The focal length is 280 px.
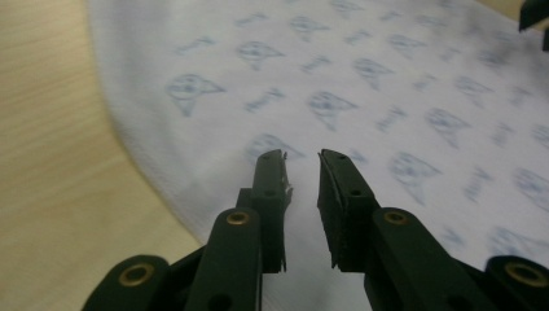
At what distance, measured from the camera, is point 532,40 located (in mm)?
305

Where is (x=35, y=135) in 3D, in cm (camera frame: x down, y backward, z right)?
(-1.0, -13.4, -11.5)

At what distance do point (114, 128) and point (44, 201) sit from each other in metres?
0.04

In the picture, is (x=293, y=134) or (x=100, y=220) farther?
(x=293, y=134)

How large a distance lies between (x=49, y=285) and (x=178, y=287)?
7.9 cm

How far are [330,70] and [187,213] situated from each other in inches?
5.63

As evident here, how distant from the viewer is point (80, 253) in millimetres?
112

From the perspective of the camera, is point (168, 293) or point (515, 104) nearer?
point (168, 293)

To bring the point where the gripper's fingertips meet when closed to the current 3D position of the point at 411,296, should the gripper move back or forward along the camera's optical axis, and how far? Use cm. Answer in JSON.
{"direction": "back", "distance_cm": 6.4}

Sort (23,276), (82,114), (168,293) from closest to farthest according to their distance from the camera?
(168,293) → (23,276) → (82,114)

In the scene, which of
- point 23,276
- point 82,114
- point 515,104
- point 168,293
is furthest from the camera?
point 515,104

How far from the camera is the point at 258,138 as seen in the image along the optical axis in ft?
0.51

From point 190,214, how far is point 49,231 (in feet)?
0.18

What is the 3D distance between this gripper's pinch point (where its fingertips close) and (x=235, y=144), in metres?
0.05

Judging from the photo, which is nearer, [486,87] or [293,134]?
[293,134]

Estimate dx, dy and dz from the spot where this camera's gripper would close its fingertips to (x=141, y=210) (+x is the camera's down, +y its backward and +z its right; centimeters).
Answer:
(1.7, -1.2, -6.9)

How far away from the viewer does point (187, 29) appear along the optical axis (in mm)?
203

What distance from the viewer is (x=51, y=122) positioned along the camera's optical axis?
140 millimetres

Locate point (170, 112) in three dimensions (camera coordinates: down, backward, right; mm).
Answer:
(-24, -156, -58)

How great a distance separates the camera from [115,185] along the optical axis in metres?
0.13

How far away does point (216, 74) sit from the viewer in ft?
0.59

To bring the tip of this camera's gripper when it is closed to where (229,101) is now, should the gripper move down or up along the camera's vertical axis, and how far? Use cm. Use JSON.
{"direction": "up", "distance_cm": 4.0}

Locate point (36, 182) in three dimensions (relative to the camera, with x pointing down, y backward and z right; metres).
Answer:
(0.012, -0.123, -0.105)

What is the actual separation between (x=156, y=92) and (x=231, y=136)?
0.06 meters

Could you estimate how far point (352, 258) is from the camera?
0.255 ft

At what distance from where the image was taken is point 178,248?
0.12 meters

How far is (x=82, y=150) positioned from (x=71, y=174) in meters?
0.01
